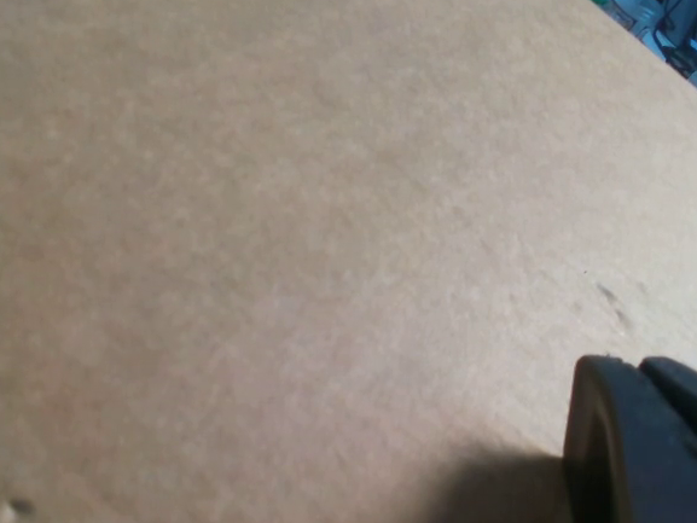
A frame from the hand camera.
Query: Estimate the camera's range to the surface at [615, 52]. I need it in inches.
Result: ~9.8 inches
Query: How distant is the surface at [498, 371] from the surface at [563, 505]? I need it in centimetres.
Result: ~2.4 centimetres
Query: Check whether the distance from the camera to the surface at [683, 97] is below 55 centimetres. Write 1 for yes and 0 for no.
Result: 1
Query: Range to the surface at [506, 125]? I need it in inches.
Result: ~7.3 inches
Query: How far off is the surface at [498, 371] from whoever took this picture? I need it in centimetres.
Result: ~13.1 centimetres
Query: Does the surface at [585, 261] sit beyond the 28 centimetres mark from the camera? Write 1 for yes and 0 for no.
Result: 0
